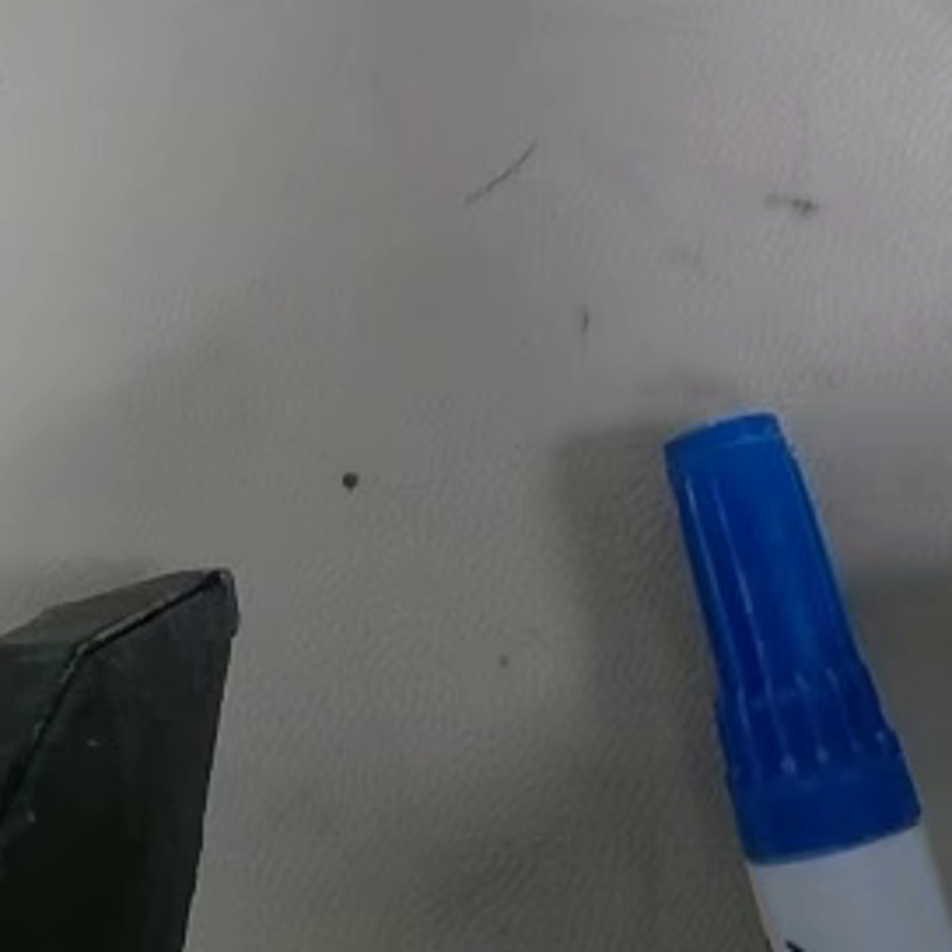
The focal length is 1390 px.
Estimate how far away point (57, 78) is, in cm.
12.7
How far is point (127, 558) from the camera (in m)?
0.116
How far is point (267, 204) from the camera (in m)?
0.121
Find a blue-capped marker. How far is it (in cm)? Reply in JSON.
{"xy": [859, 918], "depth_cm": 9.3}
